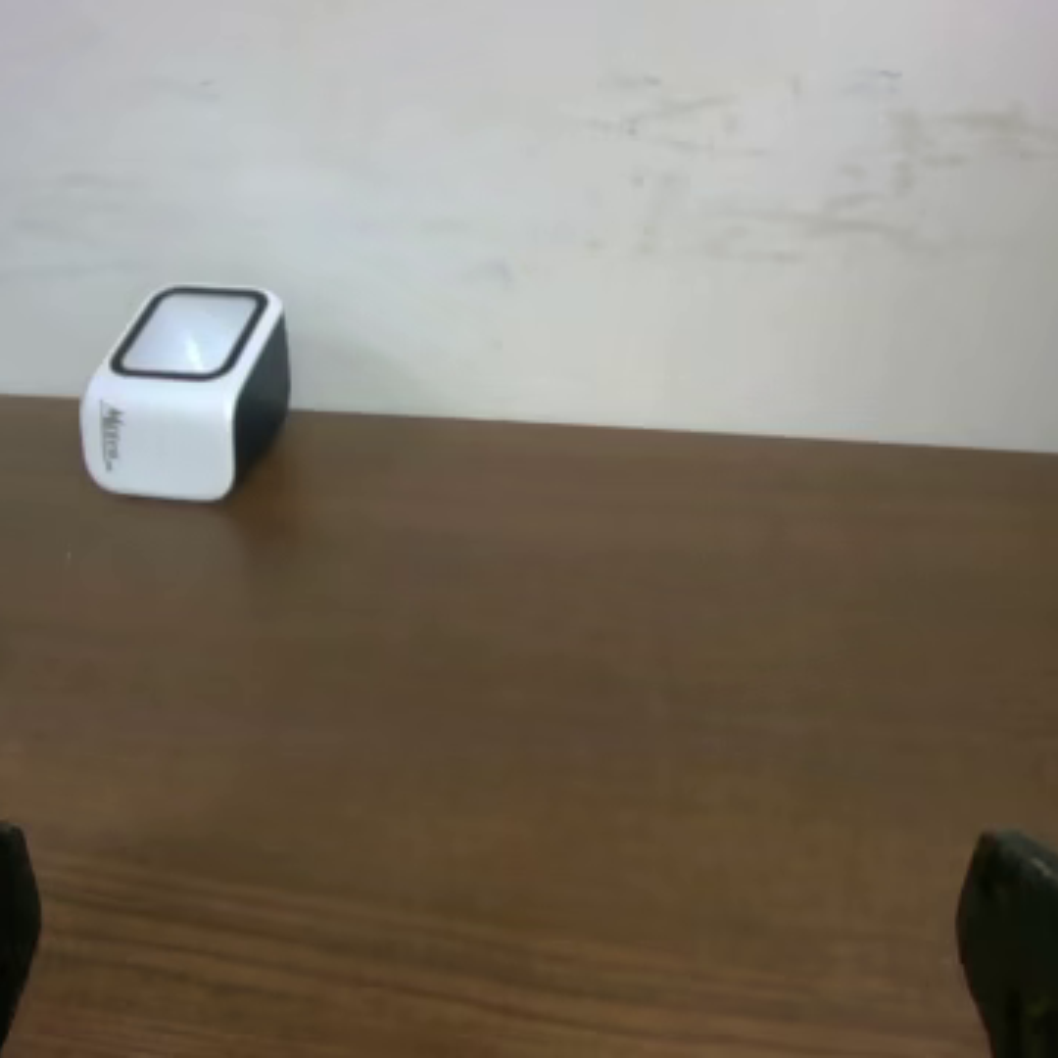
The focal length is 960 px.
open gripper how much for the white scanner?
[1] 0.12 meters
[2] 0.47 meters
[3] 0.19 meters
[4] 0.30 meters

1

